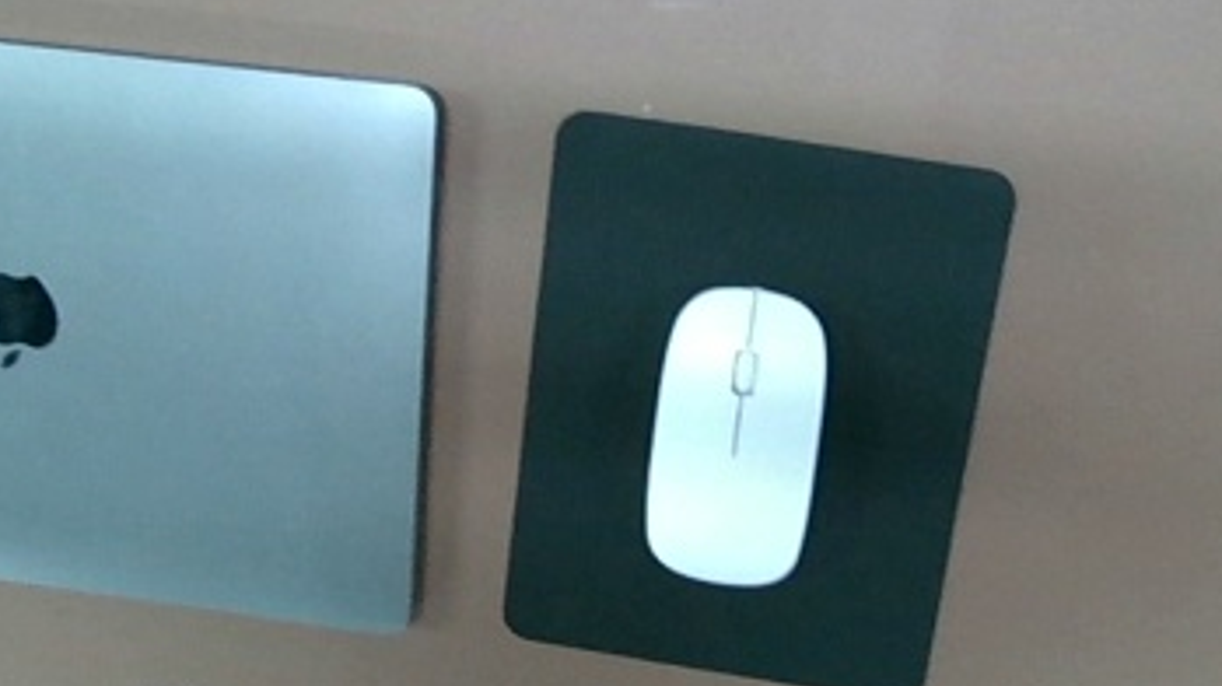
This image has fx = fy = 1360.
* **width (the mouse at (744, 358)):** 6 cm
